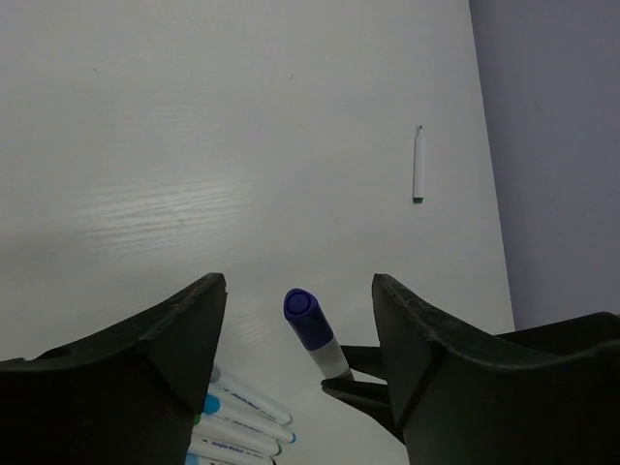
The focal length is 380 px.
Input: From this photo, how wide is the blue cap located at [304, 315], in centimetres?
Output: 1.3cm
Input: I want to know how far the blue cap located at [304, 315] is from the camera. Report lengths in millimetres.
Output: 138mm
